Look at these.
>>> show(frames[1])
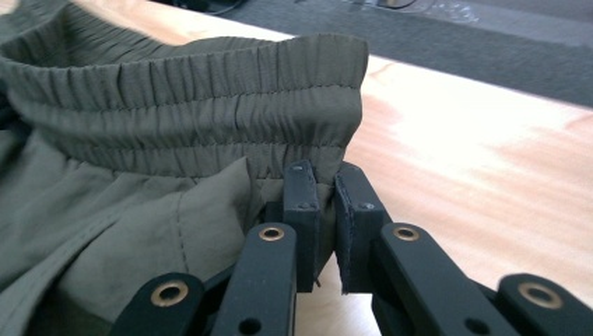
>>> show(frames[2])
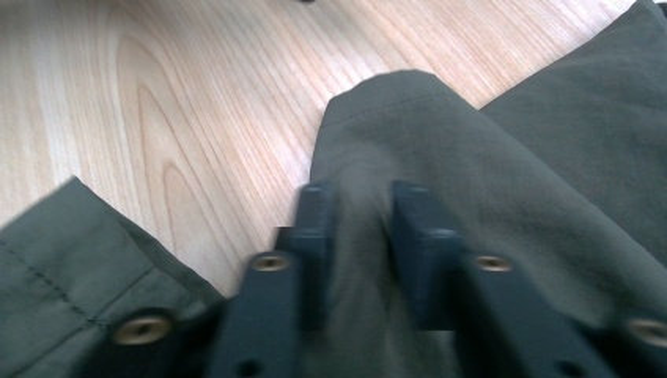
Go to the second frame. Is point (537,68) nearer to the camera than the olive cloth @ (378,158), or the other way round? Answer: the olive cloth @ (378,158)
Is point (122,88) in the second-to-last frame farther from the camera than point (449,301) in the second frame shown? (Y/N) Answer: Y
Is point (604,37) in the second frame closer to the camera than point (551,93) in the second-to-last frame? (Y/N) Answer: Y
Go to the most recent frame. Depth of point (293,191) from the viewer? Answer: 0.139 m
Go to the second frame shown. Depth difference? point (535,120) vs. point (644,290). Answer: 0.048 m
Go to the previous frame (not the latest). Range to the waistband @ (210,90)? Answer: 0.135 m
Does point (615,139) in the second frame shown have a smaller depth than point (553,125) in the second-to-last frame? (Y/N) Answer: Y
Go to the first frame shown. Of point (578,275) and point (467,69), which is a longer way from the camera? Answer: point (467,69)
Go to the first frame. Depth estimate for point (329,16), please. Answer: 1.336 m
